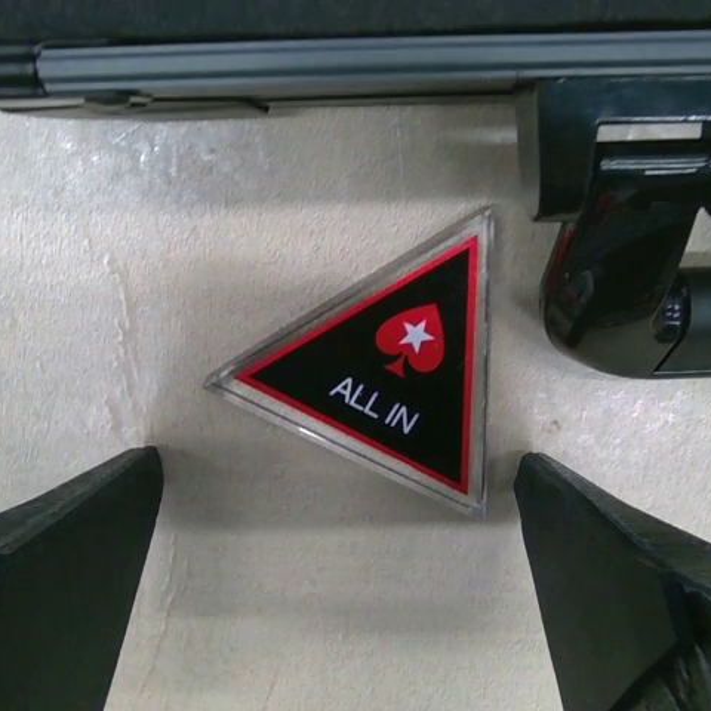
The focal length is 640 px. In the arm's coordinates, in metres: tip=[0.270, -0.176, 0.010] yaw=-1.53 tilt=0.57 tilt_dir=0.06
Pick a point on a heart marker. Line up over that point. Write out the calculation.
Heart marker: pixel (368, 376)
Spot straight below the gripper: (338, 462)
Gap right in the image ~ 0.007 m
Gap up in the image ~ 0.022 m
Image right, in the arm's axes = (cos(yaw), sin(yaw)) = (cos(-1.53), sin(-1.53)) = (0.041, -0.999)
Image up, in the arm's axes = (-sin(yaw), cos(yaw)) = (0.999, 0.041)
Move = gap right * image right + gap up * image up = 0.007 * (0.041, -0.999) + 0.022 * (0.999, 0.041) = (0.022, -0.006) m
Goal = tip + move = (0.270, -0.176) + (0.022, -0.006) = (0.292, -0.182) m
Length of the move = sqrt(0.022**2 + (-0.006)**2) = 0.023 m
Lined up before moving (within 0.02 m)? 0.023 >= 0.02, so no
